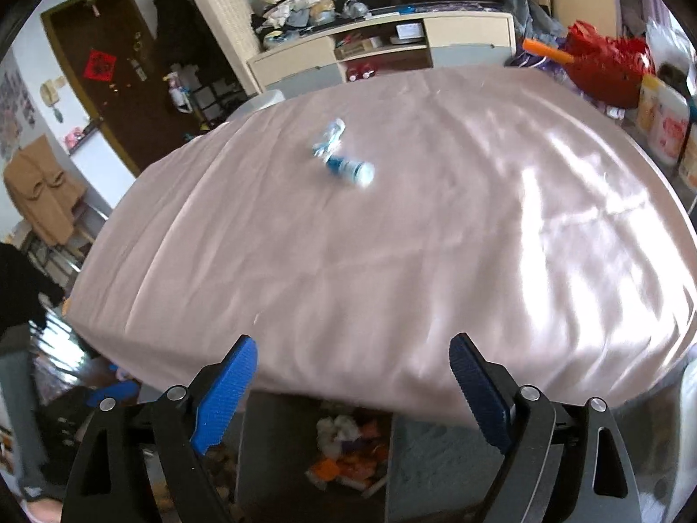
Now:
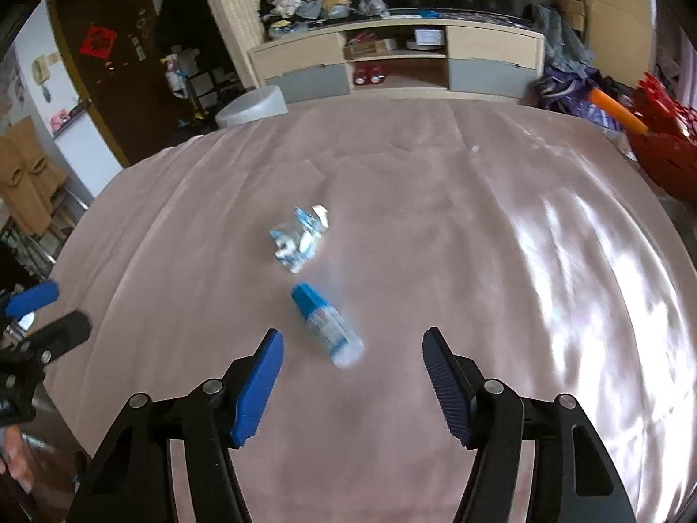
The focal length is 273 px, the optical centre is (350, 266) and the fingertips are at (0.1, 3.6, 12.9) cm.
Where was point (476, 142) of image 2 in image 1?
[439, 88]
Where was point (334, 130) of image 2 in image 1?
[338, 99]
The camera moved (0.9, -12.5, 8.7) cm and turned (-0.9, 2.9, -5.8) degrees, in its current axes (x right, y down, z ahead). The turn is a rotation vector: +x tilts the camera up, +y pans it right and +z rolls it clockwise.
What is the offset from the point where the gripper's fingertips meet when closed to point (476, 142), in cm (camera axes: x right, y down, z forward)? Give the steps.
Match in image 1: (439, 88)
Lens distortion: too large to triangulate
Depth ≈ 24.4 cm
Right of the camera ≈ 13.3 cm
Down from the camera ≈ -13.1 cm
From the fingertips = (right, down, depth) - fingertips = (13.3, -13.1, 24.4) - (0.1, 3.6, 12.9) = (13.2, -16.7, 11.5) cm
Would the fingertips close on that exact spot? no
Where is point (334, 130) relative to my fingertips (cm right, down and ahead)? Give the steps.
Match in image 1: (338, 99)
Lens distortion: too large to triangulate
Depth ≈ 30.5 cm
Right of the camera ≈ -2.0 cm
Down from the camera ≈ -16.7 cm
From the fingertips = (right, down, depth) - fingertips = (-2.0, -16.7, 30.5) - (0.1, 3.6, 12.9) = (-2.1, -20.3, 17.6) cm
Would the fingertips close on that exact spot? no
